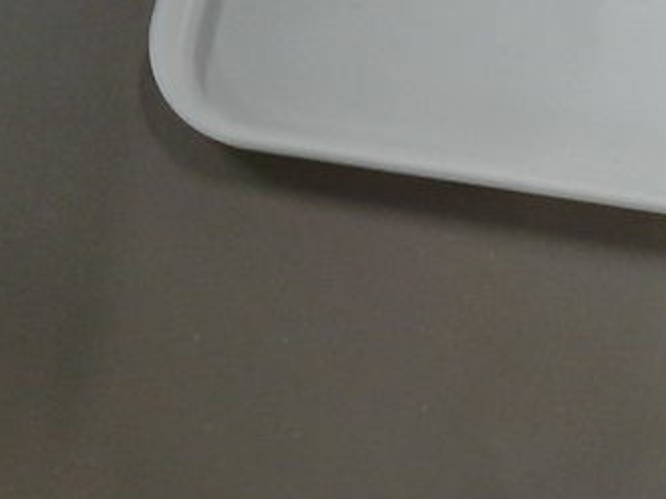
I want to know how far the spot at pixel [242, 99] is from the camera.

Around 0.275 m.

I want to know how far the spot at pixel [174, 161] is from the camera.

Around 0.275 m.

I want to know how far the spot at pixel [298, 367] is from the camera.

Around 0.256 m.

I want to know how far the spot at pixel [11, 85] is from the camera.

Around 0.287 m.

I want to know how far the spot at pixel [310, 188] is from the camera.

Around 0.267 m.

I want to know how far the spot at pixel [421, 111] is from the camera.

Around 0.267 m.

